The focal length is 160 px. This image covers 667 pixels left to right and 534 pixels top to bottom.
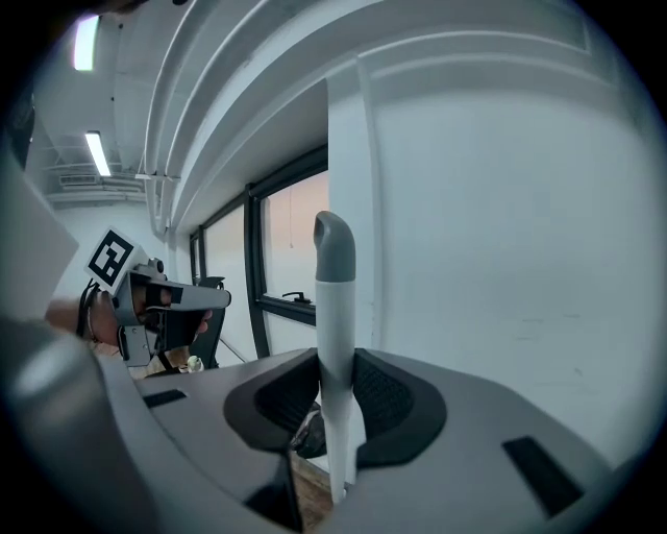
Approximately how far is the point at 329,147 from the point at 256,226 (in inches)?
35.74

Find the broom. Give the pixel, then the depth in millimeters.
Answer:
[337,312], 87 millimeters

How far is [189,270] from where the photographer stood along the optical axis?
8.135 feet

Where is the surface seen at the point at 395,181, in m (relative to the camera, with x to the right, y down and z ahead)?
(0.130, -0.192, 0.303)

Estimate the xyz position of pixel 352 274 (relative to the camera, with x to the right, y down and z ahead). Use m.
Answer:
(0.010, 0.002, 0.090)

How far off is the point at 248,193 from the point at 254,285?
0.688 m

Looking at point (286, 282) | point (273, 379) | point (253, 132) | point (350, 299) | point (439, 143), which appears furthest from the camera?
point (286, 282)

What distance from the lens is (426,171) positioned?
26.6 centimetres

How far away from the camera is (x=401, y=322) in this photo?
0.326 meters

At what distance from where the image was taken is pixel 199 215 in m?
1.541

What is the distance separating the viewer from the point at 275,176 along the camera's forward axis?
0.856 meters

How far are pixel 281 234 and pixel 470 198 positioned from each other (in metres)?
0.964

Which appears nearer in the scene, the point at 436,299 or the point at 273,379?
the point at 273,379

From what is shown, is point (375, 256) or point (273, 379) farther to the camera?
point (375, 256)

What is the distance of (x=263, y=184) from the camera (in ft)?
3.037

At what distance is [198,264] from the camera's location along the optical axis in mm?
2315

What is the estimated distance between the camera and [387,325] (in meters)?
0.342
